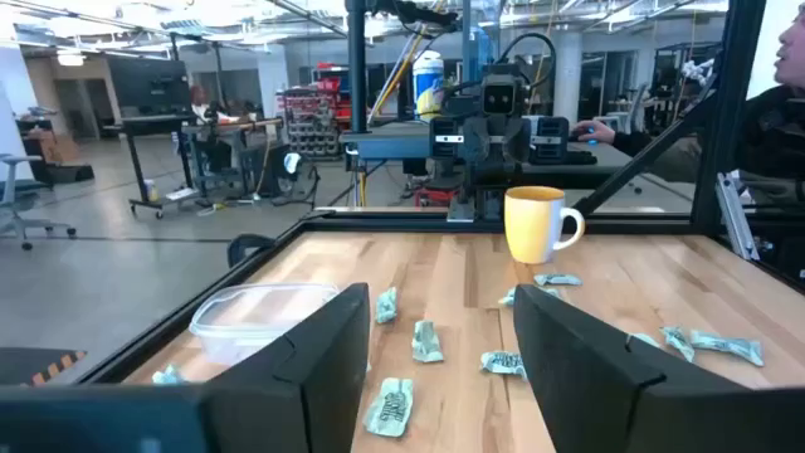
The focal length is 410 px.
Input: Camera stays still; the mug at (538, 224) moves. Right or left to be horizontally centred?
(A) left
(B) right
Output: A
Input: Using the bin at (258, 315) as the anchor, say whether the mug at (538, 224) is right or left of it in the image.
(A) right
(B) left
Output: A
Input: As seen in the frame, should the mug at (538, 224) be carried up or down to reach the bin at (258, 315)?
(A) down
(B) up
Output: A
